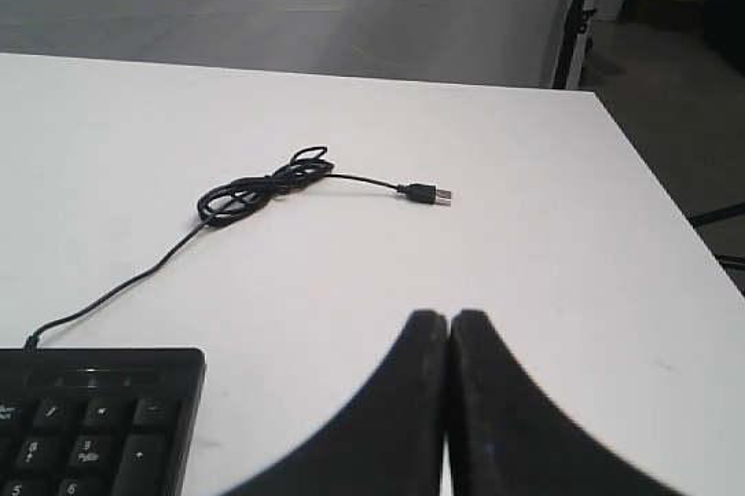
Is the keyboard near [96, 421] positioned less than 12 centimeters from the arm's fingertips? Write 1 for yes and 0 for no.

0

